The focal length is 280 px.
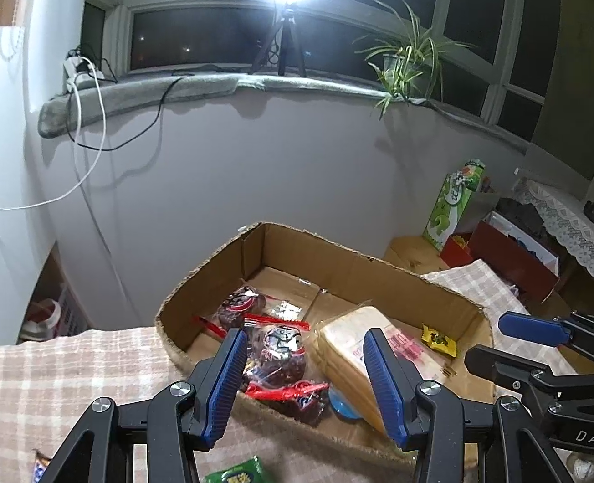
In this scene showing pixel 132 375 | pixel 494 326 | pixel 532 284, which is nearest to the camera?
pixel 132 375

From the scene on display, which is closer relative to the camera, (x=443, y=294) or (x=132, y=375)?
(x=132, y=375)

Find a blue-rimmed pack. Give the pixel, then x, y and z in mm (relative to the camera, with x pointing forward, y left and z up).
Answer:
[342, 403], at (183, -34, -121)

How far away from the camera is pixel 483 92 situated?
58.06 inches

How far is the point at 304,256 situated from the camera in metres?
0.296

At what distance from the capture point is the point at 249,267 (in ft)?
0.986

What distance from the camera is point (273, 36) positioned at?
49.1cm

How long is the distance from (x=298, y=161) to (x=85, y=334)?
528 mm

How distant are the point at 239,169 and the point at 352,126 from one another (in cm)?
27.2

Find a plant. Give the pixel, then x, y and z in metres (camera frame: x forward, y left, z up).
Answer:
(406, 59), at (0.497, -0.238, 0.412)

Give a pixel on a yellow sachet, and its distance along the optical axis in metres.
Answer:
(438, 337), 0.247 metres

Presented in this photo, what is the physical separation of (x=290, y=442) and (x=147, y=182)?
1.778ft

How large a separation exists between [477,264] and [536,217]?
78.3 centimetres

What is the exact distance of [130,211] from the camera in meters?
0.541

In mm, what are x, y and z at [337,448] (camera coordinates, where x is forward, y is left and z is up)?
(146, -26, -135)

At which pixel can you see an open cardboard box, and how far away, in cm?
(265,242), 30.6 cm

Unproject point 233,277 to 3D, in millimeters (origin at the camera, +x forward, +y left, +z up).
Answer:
(277, 64, -36)

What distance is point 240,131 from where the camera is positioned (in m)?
0.530

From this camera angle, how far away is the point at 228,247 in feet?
0.837

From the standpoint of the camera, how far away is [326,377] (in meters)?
0.197

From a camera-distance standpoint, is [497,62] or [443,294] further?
[497,62]
